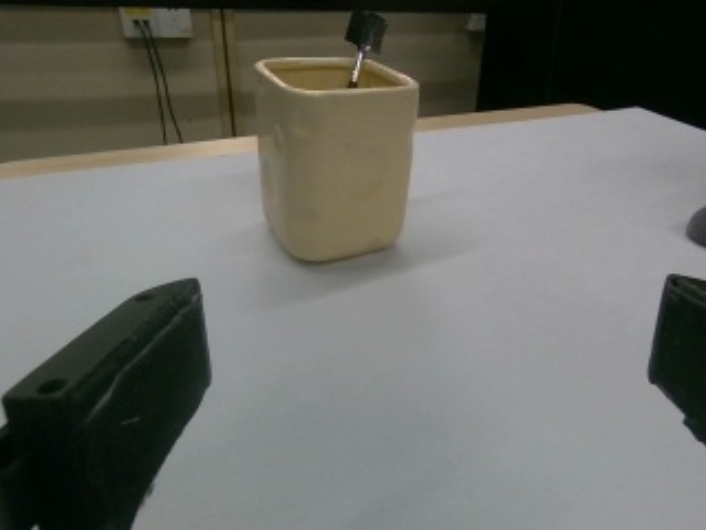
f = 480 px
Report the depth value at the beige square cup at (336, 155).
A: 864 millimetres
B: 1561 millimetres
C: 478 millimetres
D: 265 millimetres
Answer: D
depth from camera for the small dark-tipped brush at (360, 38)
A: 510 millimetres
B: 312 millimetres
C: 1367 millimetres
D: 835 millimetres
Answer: B
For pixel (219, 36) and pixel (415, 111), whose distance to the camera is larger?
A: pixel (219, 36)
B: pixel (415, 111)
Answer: A
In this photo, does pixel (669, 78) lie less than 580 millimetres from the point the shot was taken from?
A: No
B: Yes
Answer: A
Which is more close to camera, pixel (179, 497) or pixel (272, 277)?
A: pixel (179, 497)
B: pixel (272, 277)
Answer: A
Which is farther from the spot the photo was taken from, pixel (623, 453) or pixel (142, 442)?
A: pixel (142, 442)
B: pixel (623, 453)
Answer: B
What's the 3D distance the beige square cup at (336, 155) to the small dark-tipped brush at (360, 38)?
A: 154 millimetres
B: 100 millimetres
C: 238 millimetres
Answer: B
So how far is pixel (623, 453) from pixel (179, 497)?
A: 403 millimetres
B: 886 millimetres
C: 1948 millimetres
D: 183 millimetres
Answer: D
